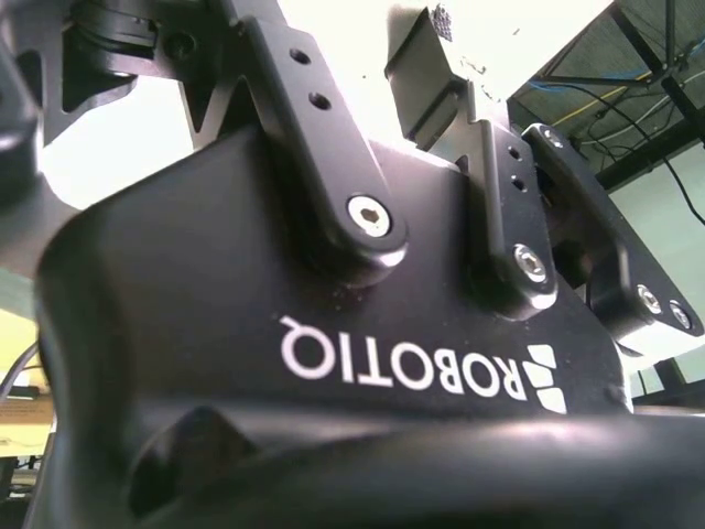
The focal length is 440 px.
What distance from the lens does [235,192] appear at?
7.6cm

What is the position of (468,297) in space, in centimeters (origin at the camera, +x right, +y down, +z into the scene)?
(2.4, 0.7, 8.8)

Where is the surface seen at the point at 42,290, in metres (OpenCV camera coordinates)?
(-0.044, 0.004, 0.061)

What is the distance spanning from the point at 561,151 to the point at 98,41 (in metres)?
0.14

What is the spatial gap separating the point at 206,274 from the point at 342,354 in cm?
2.4

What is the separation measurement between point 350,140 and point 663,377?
5.908 feet

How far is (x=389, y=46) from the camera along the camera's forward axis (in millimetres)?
167

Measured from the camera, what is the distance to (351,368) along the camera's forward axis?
2.63 inches

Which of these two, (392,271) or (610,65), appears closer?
(392,271)

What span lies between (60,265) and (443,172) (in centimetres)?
8.3

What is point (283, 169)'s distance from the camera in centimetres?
8.1

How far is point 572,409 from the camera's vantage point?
0.08 meters

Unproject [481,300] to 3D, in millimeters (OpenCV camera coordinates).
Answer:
(27, 8, 89)

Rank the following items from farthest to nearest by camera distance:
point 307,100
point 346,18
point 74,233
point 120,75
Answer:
point 346,18, point 120,75, point 307,100, point 74,233

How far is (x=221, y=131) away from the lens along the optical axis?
0.11 metres

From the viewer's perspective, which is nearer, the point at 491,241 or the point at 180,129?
the point at 491,241

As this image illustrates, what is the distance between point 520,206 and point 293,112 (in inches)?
2.25

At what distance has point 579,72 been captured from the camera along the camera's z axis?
1335 mm

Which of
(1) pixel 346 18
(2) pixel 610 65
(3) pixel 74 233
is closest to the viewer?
(3) pixel 74 233

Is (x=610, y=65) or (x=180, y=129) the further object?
(x=610, y=65)

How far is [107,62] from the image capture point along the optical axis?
119 mm

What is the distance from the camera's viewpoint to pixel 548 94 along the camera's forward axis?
143.5 cm
